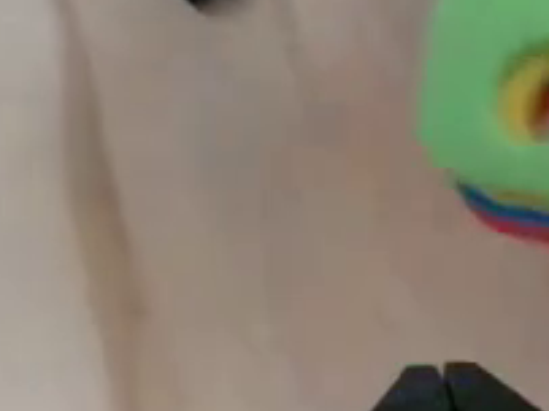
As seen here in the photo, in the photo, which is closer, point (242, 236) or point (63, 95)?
point (242, 236)

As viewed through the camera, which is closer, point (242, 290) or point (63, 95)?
point (242, 290)

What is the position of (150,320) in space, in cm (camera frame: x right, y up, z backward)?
(-2.3, -2.1, -16.4)

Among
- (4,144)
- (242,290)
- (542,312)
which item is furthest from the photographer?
(4,144)

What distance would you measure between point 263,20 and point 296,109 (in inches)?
1.02

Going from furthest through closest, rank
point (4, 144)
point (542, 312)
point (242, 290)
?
point (4, 144), point (242, 290), point (542, 312)

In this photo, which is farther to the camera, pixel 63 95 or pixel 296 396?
pixel 63 95

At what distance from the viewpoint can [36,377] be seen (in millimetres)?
167

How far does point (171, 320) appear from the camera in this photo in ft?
0.532

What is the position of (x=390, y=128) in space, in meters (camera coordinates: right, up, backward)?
(0.022, 0.014, -0.165)

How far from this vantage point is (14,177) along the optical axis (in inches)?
7.60

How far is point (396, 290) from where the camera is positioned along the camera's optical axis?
0.489ft

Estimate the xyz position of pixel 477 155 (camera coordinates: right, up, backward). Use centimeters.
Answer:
(2.4, 0.6, -10.1)

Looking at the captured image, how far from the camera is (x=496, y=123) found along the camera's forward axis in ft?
0.331

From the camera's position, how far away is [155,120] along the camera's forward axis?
0.614ft

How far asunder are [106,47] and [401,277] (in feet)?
0.303

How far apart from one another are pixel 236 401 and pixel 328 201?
40mm

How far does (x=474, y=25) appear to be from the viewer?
0.340ft

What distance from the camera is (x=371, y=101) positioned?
0.170m

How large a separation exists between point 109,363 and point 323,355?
41 mm

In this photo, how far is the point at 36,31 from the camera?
21.3 centimetres

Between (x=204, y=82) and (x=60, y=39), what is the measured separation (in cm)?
4.3

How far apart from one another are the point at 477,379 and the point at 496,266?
4.9 centimetres
